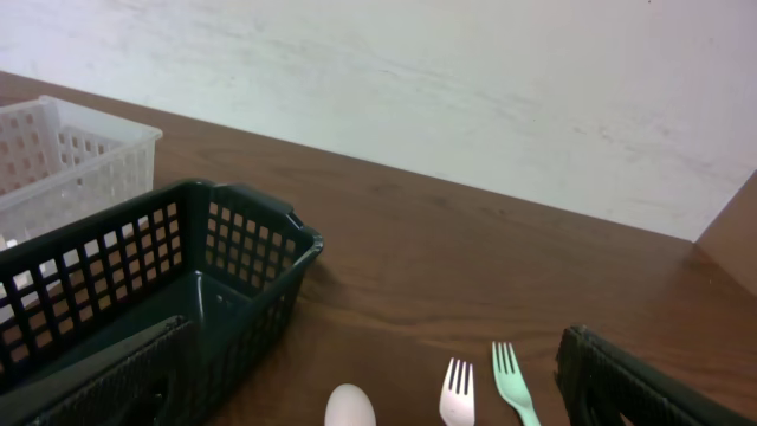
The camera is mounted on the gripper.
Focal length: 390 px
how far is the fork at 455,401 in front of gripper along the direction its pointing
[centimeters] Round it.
13 centimeters
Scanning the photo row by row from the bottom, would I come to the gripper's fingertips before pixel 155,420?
no
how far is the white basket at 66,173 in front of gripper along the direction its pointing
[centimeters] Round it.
18 centimeters
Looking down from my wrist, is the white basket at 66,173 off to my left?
yes
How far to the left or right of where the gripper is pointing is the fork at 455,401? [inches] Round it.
right: 2 inches
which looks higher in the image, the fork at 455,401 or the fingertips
the fingertips
